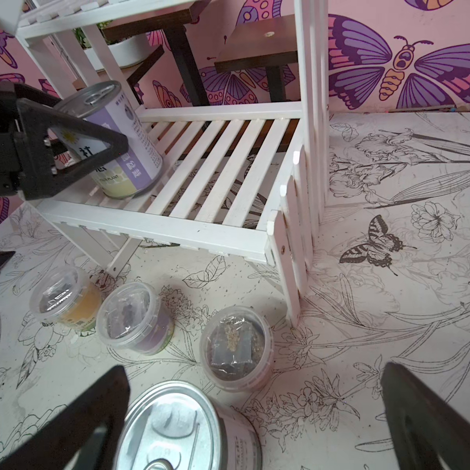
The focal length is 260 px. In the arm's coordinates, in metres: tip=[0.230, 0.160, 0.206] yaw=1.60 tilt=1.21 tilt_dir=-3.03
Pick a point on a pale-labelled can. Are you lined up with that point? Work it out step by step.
Pale-labelled can: at (125, 162)
Spot straight below the gripper: (306, 445)
Error right in the image ≈ -0.135 m
Error up in the image ≈ 0.192 m
Image right, in the arm's axes = (cos(yaw), sin(yaw)) = (cos(1.60), sin(1.60)) = (-0.029, 1.000)
Image up, in the arm's axes = (-sin(yaw), cos(yaw)) = (-1.000, -0.029)
Move = error right · image right + error up · image up = -0.135 · (-0.029, 1.000) + 0.192 · (-1.000, -0.029) = (-0.188, -0.141) m
Goal = tip + move = (0.230, 0.160) + (-0.188, -0.141) = (0.042, 0.019) m
Distance to move = √((-0.188)² + (-0.141)²) = 0.235 m
Lined up (within 0.02 m)? 0.235 ≥ 0.02, so no
